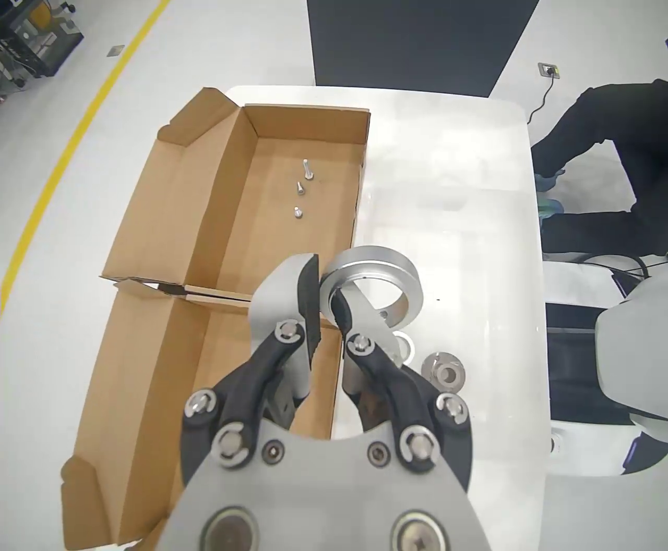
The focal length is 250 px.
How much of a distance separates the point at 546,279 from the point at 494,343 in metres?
0.554

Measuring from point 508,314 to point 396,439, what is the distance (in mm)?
376

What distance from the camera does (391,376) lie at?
0.256ft

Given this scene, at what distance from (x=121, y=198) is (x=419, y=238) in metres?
1.609

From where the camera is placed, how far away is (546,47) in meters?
1.420

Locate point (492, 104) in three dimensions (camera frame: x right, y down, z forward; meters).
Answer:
(0.316, -0.330, 0.446)

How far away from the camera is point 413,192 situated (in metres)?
0.410

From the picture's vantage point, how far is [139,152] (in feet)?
4.539

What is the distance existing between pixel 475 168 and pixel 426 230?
15.0cm

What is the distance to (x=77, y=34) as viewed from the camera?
5.698 feet

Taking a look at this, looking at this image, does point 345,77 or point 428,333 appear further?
point 345,77

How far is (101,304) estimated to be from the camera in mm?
1156

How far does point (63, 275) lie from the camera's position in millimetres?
1204

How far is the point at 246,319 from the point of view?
0.375 metres

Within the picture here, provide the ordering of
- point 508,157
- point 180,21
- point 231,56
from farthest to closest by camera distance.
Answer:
point 180,21
point 231,56
point 508,157

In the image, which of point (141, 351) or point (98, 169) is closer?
point (141, 351)

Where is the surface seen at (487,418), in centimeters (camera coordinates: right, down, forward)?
(21.4, 18.3, 31.7)

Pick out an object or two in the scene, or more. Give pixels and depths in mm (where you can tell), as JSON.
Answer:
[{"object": "large silver metal ring", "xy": [384, 281]}, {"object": "dark panel", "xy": [418, 43], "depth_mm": 845}]
